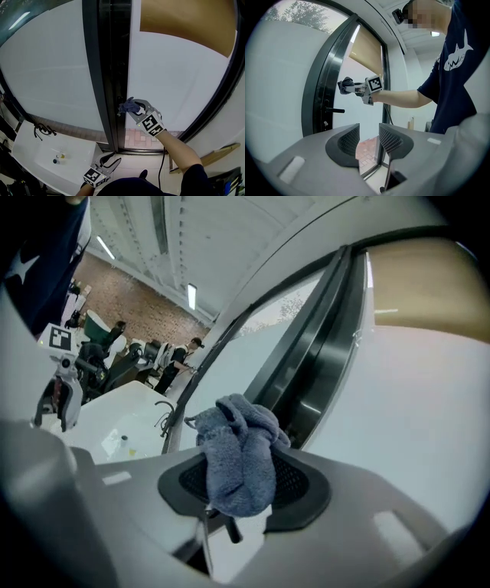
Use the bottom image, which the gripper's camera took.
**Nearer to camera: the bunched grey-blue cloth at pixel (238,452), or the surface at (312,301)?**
the bunched grey-blue cloth at pixel (238,452)

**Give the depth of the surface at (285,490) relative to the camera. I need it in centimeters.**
about 7.2 centimeters

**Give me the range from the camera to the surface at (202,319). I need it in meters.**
about 3.427 meters

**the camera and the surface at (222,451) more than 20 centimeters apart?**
no

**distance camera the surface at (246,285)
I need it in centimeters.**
about 153.2 centimeters

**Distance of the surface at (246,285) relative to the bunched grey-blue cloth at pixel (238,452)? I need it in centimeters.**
about 228.3 centimeters

